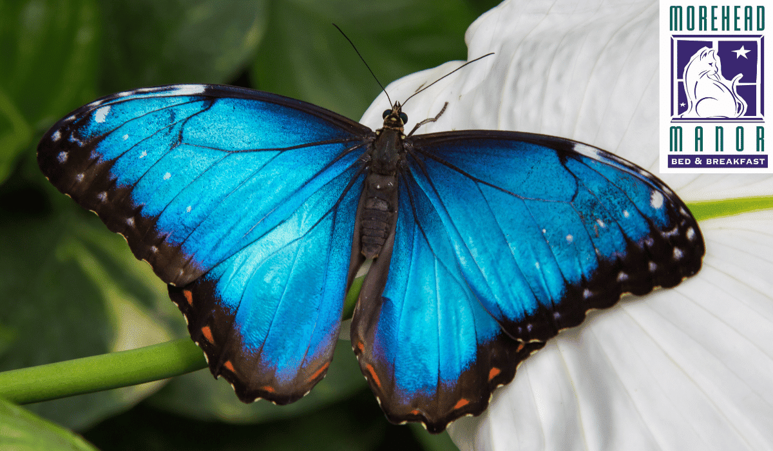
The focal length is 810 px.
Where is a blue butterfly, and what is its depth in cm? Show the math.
Position in the image: (348, 205)
Opposite edges: (51, 182), (696, 270)
Size in the image = √((696 − 51)² + (270 − 182)²) = 651 px
Real size ≈ 11.6 cm
Depth = focal length × real size / size in the image = 810 × 11.6 / 651 = 14.4 cm
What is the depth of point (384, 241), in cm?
14.7
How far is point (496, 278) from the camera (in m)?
0.138
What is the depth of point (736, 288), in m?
0.133
